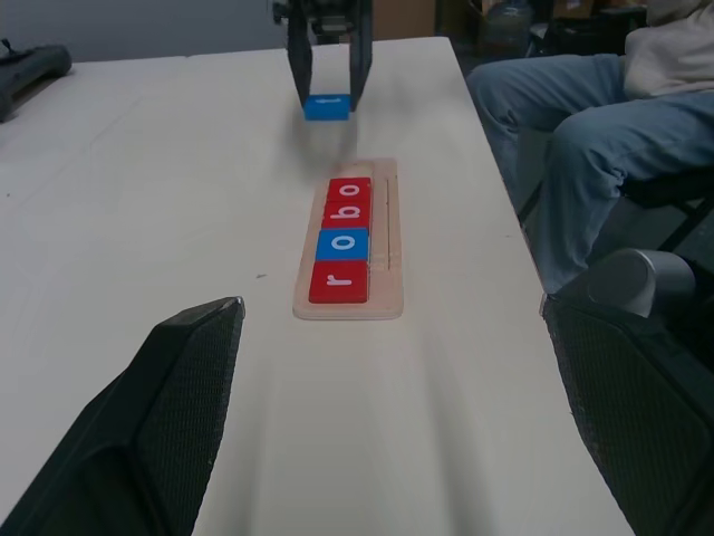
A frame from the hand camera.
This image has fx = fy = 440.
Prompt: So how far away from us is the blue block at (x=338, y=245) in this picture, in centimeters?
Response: 26.1 centimeters.

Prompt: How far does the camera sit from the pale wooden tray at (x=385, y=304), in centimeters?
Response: Somewhere near 22.6 centimeters.

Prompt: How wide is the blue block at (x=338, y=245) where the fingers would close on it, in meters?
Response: 0.030 meters wide.

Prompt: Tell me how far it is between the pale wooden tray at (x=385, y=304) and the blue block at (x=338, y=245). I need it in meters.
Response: Best guess: 0.054 meters.

